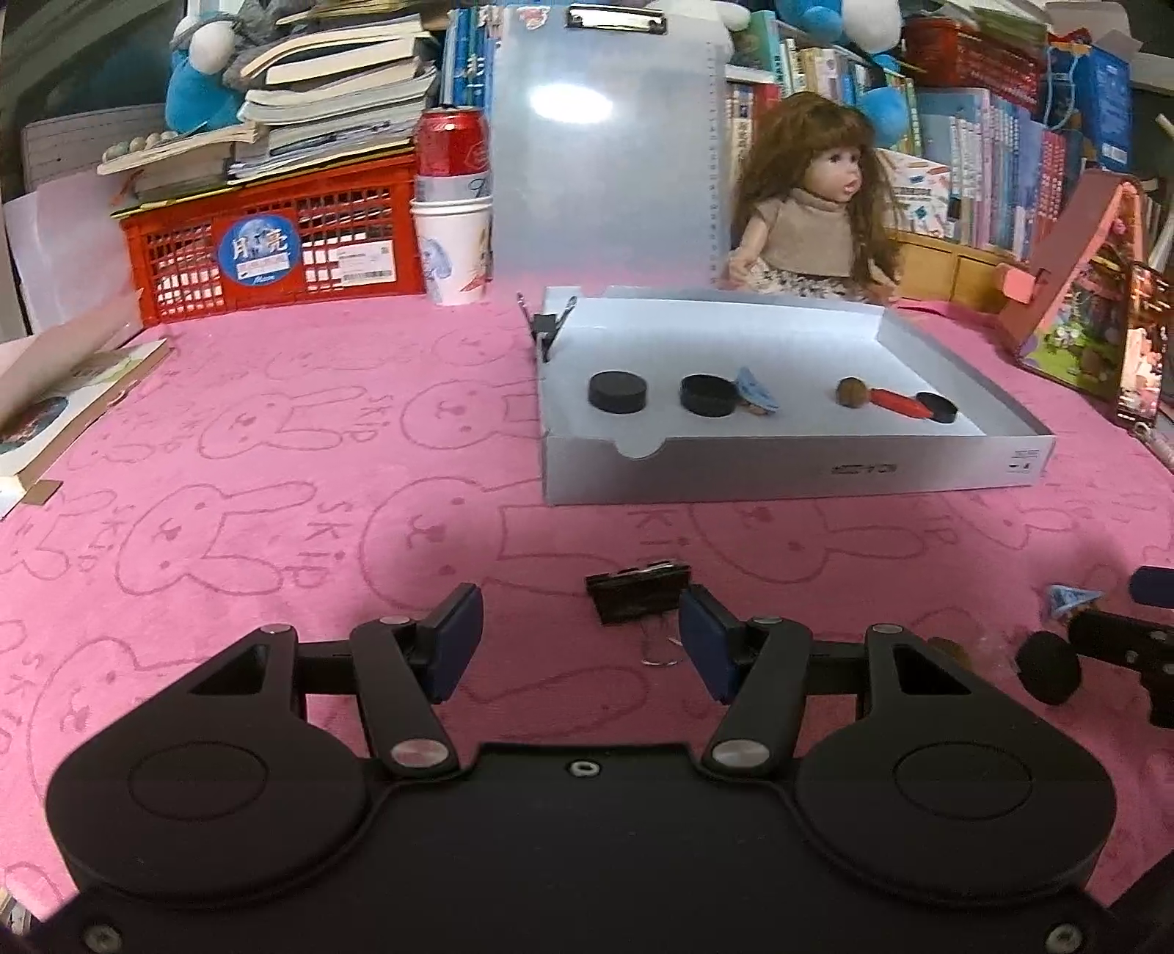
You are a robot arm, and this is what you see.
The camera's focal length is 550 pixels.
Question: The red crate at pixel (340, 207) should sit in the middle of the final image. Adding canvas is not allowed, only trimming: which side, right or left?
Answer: right

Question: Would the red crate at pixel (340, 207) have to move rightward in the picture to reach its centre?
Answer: yes

